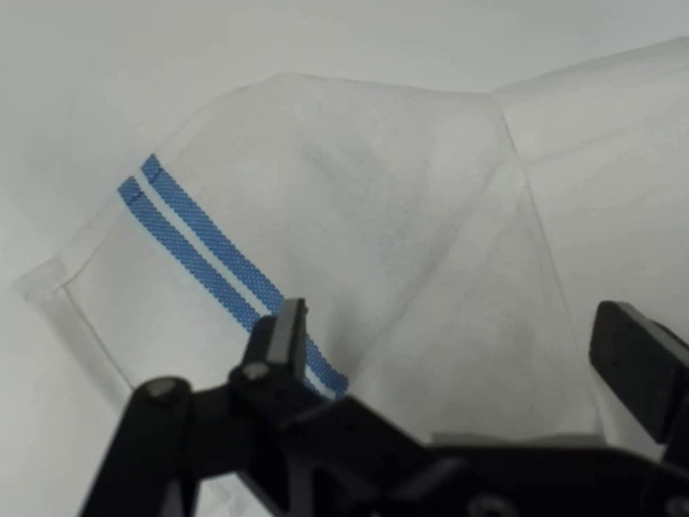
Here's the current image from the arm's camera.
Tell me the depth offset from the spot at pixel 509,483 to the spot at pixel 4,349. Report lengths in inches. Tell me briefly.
Roughly 6.3 in farther from the camera.
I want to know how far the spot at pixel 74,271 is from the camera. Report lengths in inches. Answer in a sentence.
The depth is 9.7 in.
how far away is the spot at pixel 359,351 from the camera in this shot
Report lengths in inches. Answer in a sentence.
The depth is 7.6 in.
